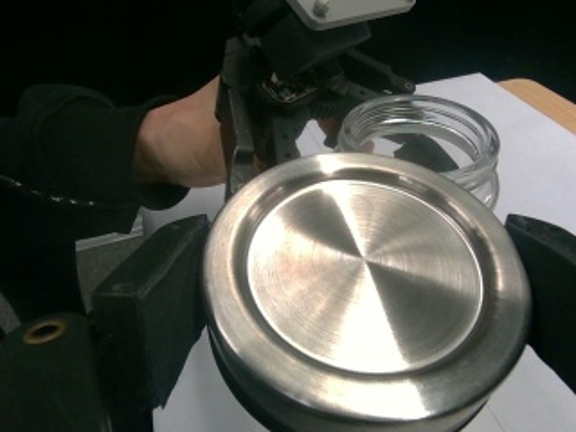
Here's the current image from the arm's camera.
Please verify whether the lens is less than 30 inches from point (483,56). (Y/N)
N

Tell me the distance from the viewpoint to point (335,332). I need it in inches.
~2.8 inches

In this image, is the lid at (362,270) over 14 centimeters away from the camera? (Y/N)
N

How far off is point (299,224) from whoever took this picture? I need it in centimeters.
~8.7 centimeters

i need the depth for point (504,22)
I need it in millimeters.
~1095 millimeters

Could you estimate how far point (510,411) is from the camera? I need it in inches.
~9.2 inches

